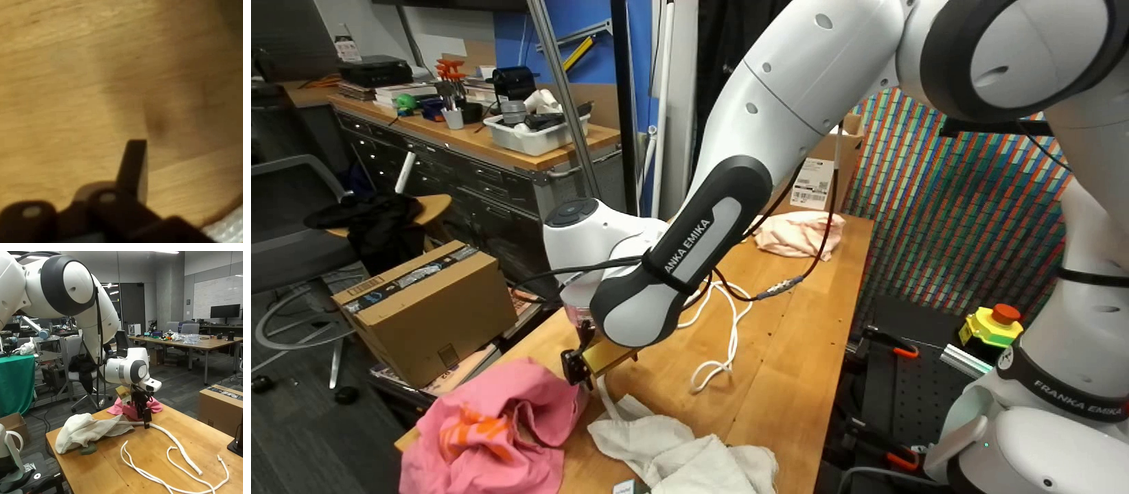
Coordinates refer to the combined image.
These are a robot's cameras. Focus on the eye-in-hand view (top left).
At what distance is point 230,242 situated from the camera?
18.8cm

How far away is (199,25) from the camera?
161 millimetres

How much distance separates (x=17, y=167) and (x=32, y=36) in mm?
62

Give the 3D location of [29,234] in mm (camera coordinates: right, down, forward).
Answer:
(-21, 26, 105)

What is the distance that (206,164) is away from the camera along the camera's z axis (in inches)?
7.20

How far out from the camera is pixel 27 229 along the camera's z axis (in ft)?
0.348

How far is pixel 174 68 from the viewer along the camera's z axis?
169 millimetres

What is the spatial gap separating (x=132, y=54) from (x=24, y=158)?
2.77 inches

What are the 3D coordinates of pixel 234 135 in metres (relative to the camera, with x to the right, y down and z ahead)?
(0.047, 0.006, 0.175)

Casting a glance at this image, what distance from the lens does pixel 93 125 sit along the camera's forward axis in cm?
18.7

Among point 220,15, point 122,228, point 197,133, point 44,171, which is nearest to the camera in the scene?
point 122,228

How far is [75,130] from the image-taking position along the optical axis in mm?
190

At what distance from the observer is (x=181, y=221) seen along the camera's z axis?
98 millimetres

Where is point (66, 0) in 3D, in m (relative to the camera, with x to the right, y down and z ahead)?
(-0.021, -0.047, 0.168)

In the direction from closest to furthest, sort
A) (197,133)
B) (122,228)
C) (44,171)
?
(122,228)
(197,133)
(44,171)

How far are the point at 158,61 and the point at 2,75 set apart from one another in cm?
6.7

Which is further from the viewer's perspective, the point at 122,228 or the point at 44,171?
the point at 44,171

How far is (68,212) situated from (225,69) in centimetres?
8.4

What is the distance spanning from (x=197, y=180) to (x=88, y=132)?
5.2 centimetres

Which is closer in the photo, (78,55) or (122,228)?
(122,228)

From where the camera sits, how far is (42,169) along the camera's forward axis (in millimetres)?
201

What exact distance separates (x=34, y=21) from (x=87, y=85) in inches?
1.28

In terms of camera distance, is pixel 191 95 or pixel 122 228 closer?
pixel 122 228
